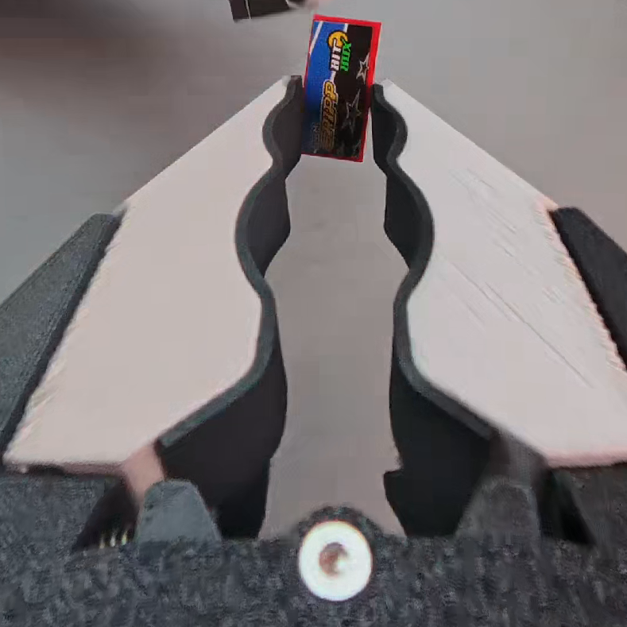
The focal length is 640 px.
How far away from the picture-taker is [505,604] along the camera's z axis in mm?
56

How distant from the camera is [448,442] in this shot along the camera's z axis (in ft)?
0.249

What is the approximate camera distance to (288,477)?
0.184 m

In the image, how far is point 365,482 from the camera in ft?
0.595

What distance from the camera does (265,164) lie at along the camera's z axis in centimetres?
10.3

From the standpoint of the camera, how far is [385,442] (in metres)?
0.184

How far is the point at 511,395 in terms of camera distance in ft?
0.239

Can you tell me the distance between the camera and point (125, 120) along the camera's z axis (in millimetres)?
225

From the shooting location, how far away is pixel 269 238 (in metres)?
0.105
